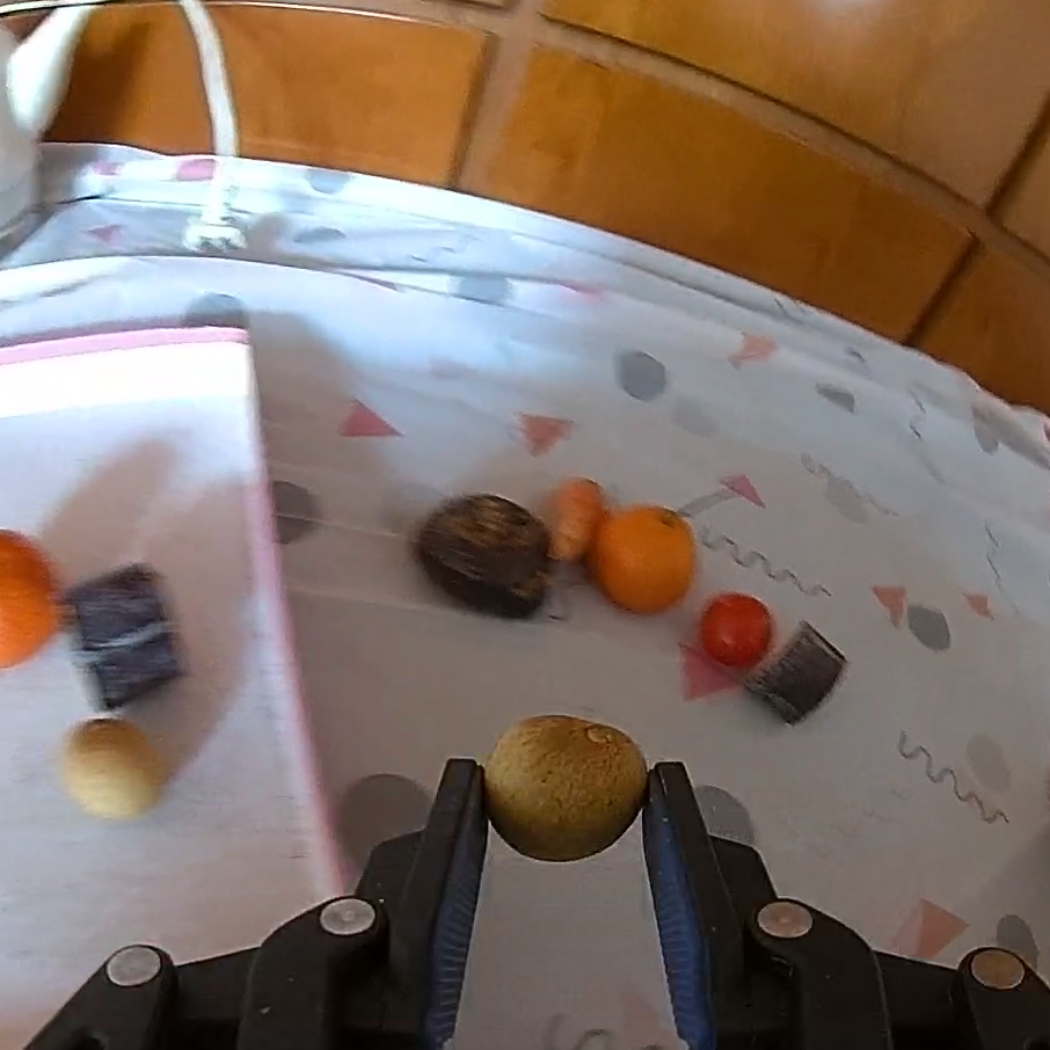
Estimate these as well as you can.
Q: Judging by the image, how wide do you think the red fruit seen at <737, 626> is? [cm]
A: 2.7 centimetres
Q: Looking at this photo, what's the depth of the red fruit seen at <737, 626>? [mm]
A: 257 millimetres
